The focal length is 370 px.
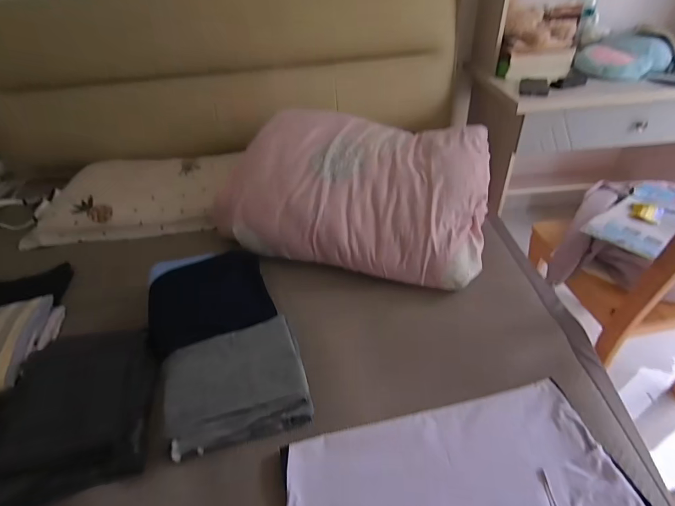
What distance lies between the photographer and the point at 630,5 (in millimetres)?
1512

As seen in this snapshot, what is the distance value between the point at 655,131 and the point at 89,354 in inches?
76.07

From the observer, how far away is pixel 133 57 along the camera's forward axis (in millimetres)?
1556

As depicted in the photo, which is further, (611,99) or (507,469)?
(611,99)

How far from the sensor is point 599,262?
0.978m

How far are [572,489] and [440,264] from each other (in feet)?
1.482

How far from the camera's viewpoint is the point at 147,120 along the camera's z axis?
5.388 ft

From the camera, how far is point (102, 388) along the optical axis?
661 millimetres

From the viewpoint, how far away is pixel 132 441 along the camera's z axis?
619 mm

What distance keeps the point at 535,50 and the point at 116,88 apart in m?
1.619

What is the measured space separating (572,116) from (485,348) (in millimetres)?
864

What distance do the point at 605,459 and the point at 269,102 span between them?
1653 millimetres

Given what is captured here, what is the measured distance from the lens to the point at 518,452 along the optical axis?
58.6cm

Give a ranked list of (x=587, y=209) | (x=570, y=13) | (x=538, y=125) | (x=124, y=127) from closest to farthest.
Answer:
(x=587, y=209) → (x=538, y=125) → (x=570, y=13) → (x=124, y=127)

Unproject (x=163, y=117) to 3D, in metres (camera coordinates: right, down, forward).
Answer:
(-0.788, -0.615, 1.659)

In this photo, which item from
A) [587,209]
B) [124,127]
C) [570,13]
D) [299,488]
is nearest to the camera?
[299,488]

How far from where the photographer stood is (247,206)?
0.945 meters

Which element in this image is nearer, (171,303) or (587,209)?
(171,303)

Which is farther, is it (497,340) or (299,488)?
(497,340)

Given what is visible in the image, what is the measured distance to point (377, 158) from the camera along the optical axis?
954 millimetres

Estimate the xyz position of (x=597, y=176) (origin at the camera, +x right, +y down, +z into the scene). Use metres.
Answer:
(1.218, -0.360, 1.715)

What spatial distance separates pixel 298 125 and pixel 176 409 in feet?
2.624

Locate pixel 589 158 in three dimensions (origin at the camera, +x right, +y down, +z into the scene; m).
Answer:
(1.175, -0.439, 1.706)
